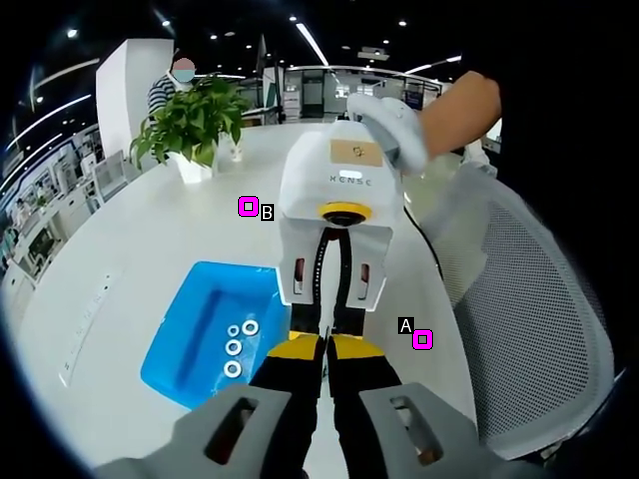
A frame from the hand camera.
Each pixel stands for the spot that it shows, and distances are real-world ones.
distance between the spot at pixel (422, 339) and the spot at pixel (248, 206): 16.4 in
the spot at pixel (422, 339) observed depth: 8.1 in
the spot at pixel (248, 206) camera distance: 17.5 in
